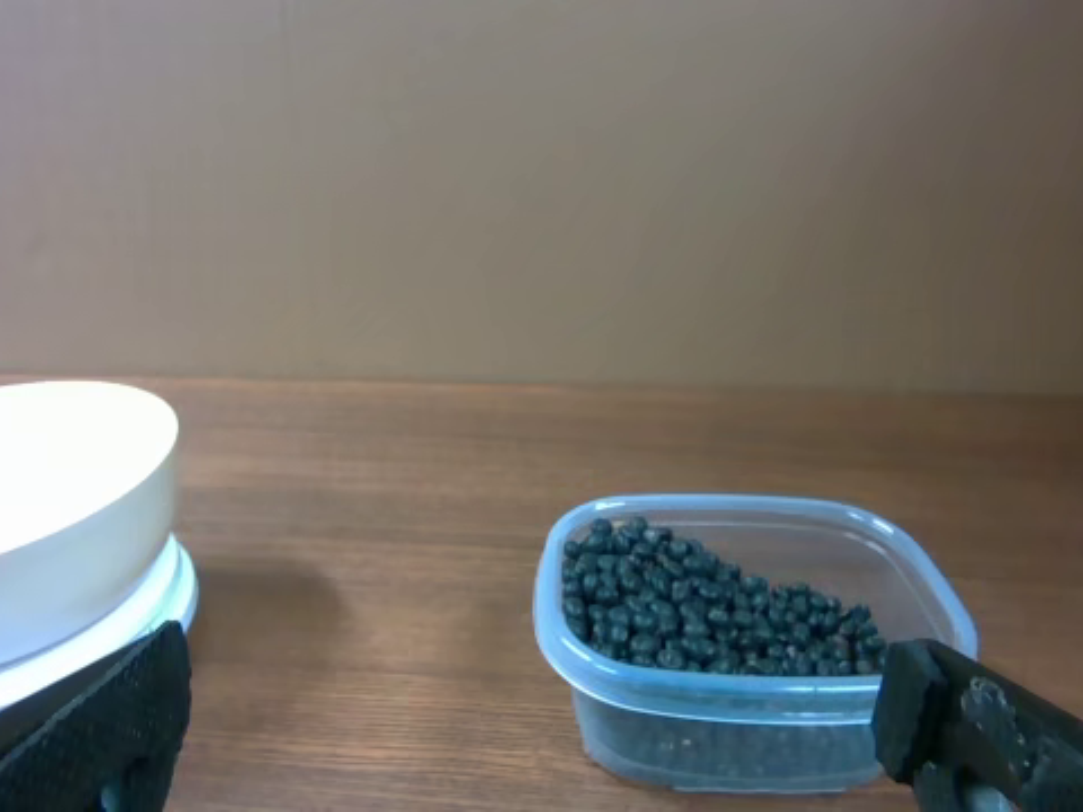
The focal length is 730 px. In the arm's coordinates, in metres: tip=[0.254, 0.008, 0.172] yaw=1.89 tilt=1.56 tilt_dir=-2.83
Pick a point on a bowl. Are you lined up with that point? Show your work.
Bowl: pixel (3, 486)
Where the gripper would land, going straight down: below the image
Gap right in the image ≈ -0.280 m
Gap up in the image ≈ 0.247 m
Image right, in the arm's axes = (cos(yaw), sin(yaw)) = (cos(1.89), sin(1.89)) = (-0.314, 0.949)
Image up, in the arm's axes = (-sin(yaw), cos(yaw)) = (-0.949, -0.314)
Move = gap right × image right + gap up × image up = -0.280 × (-0.314, 0.949) + 0.247 × (-0.949, -0.314) = (-0.146, -0.343) m
Target = tip + move = (0.254, 0.008) + (-0.146, -0.343) = (0.108, -0.335) m
Distance to move = √((-0.146)² + (-0.343)²) = 0.373 m
Lined up (within 0.02 m)? 0.373 ≥ 0.02, so no
